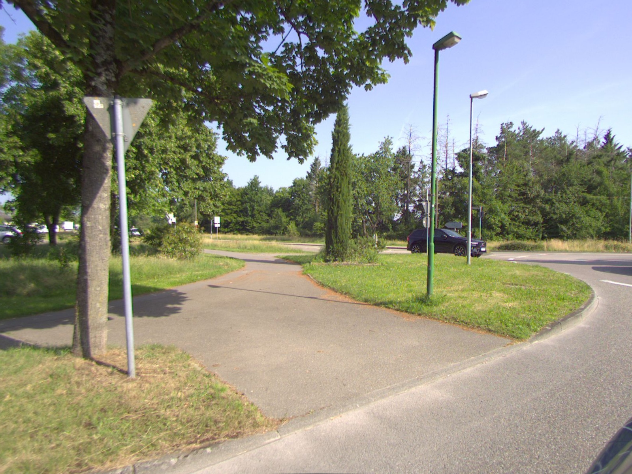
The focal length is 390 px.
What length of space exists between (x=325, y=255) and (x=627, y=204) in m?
45.8

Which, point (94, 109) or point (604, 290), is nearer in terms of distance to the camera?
point (94, 109)

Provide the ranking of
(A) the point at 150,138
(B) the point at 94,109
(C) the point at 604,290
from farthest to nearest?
(A) the point at 150,138, (C) the point at 604,290, (B) the point at 94,109

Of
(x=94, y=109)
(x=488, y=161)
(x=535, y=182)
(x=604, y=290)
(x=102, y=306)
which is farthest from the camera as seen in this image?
(x=488, y=161)

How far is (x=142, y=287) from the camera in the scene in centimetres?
975

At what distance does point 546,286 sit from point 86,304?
9.76 m

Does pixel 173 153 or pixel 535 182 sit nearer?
pixel 173 153

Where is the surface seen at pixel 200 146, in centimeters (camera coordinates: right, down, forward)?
(-490, -368, 1662)

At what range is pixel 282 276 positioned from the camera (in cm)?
1296

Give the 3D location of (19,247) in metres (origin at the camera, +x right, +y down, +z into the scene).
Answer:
(-11.86, 0.41, 15.82)

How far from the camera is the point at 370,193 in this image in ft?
154

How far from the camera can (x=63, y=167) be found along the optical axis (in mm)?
15128

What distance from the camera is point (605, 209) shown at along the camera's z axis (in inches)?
1805

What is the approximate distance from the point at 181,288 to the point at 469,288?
22.8 ft

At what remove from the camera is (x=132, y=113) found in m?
3.64

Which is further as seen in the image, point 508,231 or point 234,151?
point 508,231

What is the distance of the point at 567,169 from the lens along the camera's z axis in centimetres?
4856

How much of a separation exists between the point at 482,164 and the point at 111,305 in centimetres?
4932

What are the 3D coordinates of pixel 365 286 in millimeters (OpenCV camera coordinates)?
(1213, 1175, 9698)

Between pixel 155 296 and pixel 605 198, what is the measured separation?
53.3 meters

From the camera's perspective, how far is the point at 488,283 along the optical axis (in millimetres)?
9135

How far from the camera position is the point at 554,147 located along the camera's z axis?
60.7 m

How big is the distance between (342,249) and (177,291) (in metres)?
8.01
